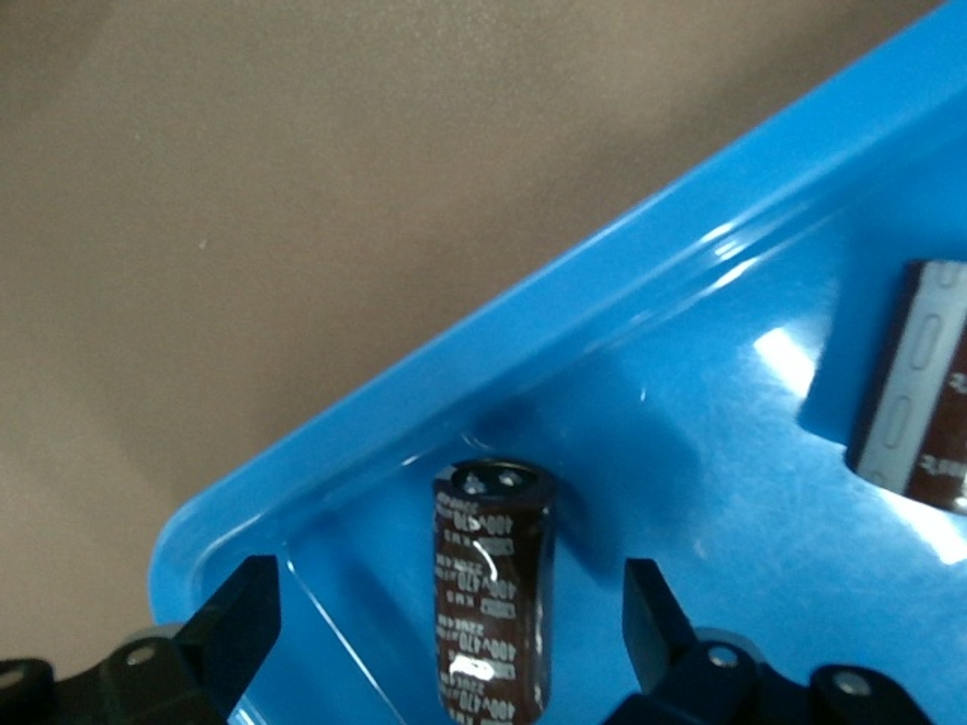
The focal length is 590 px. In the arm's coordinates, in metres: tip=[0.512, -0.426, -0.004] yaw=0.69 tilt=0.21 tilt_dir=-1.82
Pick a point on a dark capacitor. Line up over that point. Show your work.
Dark capacitor: pixel (496, 589)
Where the gripper would land: (451, 590)
Offset right in the image ≈ 0.018 m
Offset up in the image ≈ 0.019 m
Image right, in the arm's axes = (cos(yaw), sin(yaw)) = (cos(0.69), sin(0.69)) = (0.771, 0.637)
Image up, in the arm's axes = (-sin(yaw), cos(yaw)) = (-0.637, 0.771)
Move = offset right × image right + offset up × image up = 0.018 × (0.771, 0.637) + 0.019 × (-0.637, 0.771) = (0.002, 0.026) m
Target = tip + move = (0.512, -0.426) + (0.002, 0.026) = (0.514, -0.400) m
Length of the move = √(0.002² + 0.026²) = 0.026 m
Lined up before the move (within 0.02 m)? 0.026 ≥ 0.02, so no
